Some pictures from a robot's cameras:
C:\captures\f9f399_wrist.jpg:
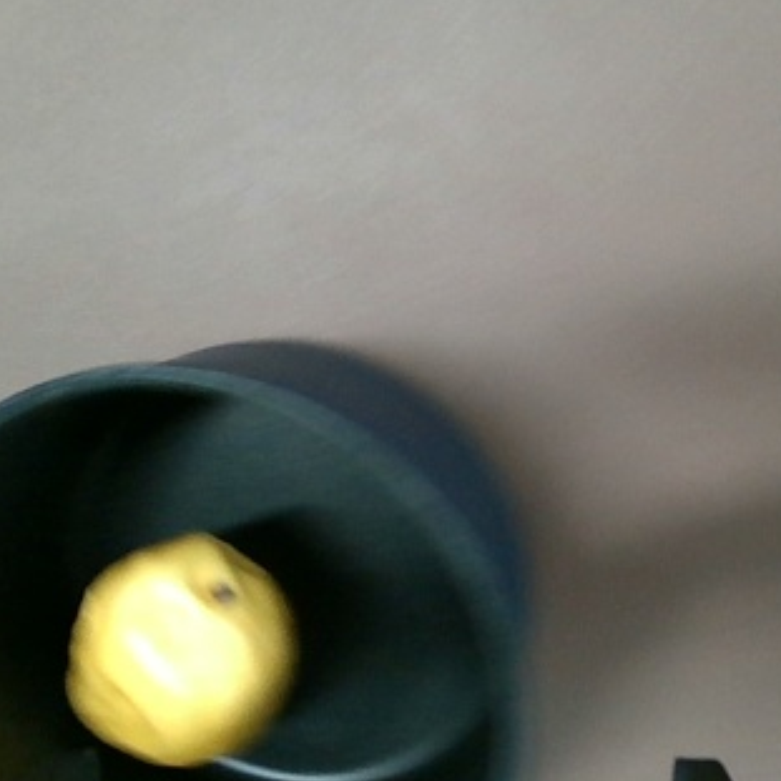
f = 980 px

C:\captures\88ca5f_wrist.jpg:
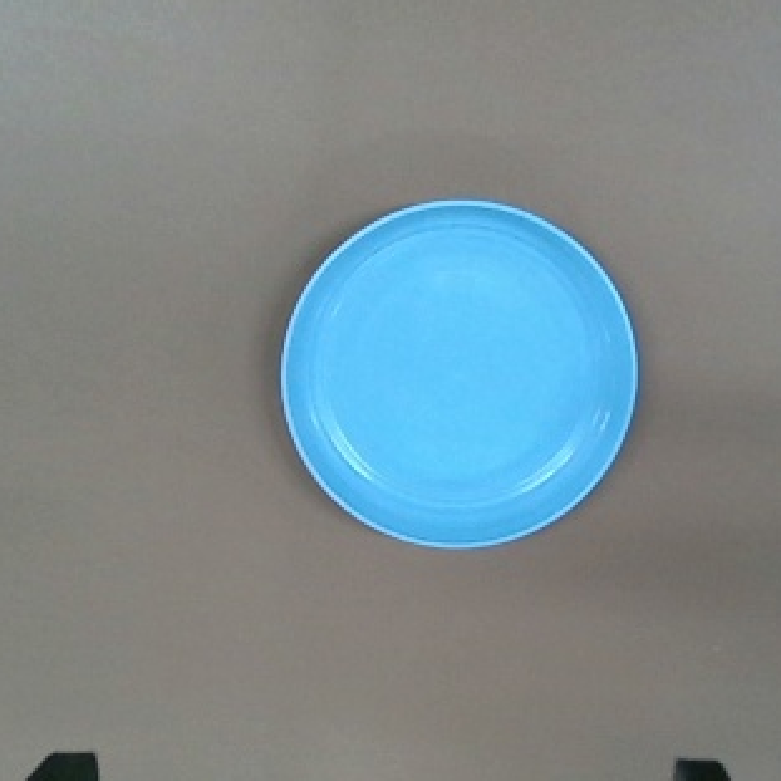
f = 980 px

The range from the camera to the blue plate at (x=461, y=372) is 56 centimeters.
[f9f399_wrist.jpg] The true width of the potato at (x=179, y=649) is 7 centimeters.
